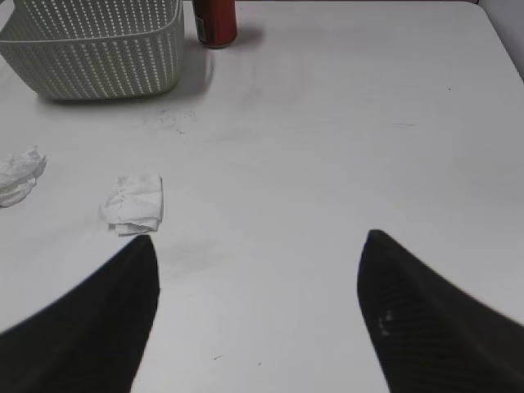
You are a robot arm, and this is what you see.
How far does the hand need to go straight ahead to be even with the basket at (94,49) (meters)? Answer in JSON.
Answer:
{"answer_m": 0.340}
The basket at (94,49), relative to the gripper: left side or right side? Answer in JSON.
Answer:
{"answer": "left"}
